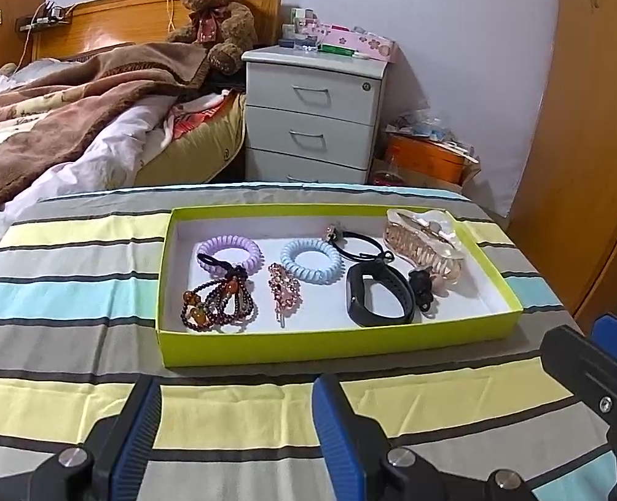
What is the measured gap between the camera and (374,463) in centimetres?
7.5

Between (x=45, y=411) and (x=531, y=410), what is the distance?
336 millimetres

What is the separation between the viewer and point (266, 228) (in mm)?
348

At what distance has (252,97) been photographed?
104.9cm

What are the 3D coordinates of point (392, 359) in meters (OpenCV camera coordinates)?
(0.062, 0.075, 0.255)

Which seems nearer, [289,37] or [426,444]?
[426,444]

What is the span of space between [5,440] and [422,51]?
5.044 feet

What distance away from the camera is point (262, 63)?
3.229 feet

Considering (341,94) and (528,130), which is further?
(528,130)

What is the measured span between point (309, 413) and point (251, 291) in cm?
10.9

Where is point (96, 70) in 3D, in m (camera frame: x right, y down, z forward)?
(-0.685, -0.642, 1.040)

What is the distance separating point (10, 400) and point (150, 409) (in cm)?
17.2

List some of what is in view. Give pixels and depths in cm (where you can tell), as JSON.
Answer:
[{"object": "striped tablecloth", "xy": [241, 429], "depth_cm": 19.6}, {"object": "white nightstand", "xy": [314, 110], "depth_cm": 103.4}, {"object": "purple spiral hair tie", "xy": [228, 250]}, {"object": "pink rhinestone clip", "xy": [286, 290], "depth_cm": 29.3}, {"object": "black hair tie", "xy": [357, 239]}, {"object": "blue spiral hair tie", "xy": [311, 261]}]

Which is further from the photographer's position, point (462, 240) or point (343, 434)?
point (462, 240)

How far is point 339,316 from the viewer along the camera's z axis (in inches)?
10.99

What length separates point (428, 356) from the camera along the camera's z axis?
26.1 centimetres

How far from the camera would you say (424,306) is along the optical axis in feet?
0.97

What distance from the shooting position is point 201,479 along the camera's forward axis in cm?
16.6
